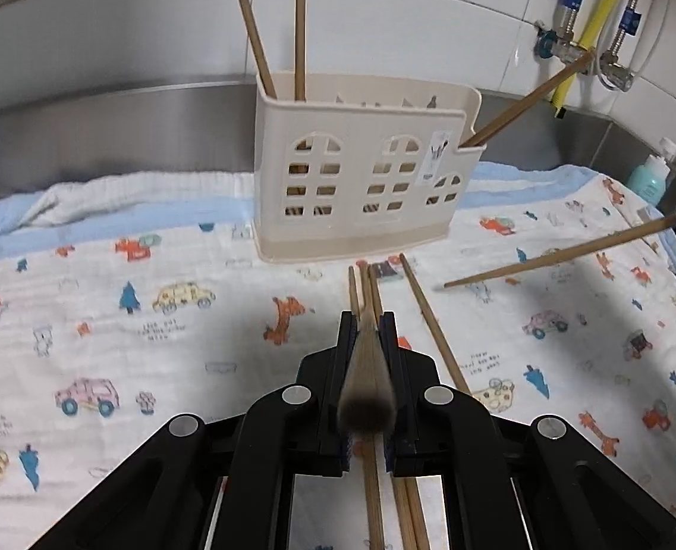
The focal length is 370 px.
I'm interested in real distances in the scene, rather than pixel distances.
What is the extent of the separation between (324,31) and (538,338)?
356 mm

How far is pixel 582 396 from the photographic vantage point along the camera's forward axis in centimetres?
24.7

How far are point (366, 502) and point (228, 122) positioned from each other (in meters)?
0.329

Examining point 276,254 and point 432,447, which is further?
point 276,254

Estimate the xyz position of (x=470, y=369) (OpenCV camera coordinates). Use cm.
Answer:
(9.9, 7.4, 26.0)

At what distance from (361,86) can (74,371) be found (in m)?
0.312

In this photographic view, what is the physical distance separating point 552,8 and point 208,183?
1.602ft

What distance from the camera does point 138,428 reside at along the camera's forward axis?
19.4cm

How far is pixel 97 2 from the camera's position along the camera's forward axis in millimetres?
203

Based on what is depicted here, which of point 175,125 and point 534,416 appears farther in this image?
point 175,125

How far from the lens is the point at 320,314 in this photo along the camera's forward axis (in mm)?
279

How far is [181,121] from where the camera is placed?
29.9 cm

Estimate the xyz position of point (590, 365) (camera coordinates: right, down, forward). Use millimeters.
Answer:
(227, 90, 270)

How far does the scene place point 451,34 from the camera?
13.35 inches

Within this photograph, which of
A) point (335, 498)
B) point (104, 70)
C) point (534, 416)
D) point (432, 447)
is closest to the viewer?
point (432, 447)

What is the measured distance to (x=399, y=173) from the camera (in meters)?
0.271

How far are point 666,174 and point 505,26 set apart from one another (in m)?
0.369

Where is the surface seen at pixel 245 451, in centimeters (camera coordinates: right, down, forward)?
(-1.9, 3.6, 6.7)

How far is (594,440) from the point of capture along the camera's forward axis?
0.719 ft

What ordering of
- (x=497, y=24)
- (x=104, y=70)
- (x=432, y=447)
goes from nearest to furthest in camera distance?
(x=432, y=447), (x=104, y=70), (x=497, y=24)

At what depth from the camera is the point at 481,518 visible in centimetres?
4.8

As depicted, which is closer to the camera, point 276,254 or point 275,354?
point 275,354

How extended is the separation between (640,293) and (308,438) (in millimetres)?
467
